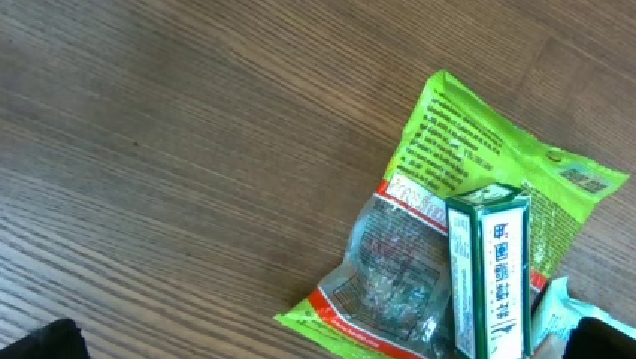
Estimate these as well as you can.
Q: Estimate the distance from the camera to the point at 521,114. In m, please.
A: Seen from the camera, the point at 521,114 lies at a depth of 0.283 meters.
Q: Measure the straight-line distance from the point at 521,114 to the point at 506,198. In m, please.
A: The estimated distance from the point at 506,198 to the point at 521,114 is 0.070 meters.
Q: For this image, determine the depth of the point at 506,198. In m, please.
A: In this image, the depth of the point at 506,198 is roughly 0.240 meters.
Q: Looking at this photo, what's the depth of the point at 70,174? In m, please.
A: The point at 70,174 is at a depth of 0.246 meters.
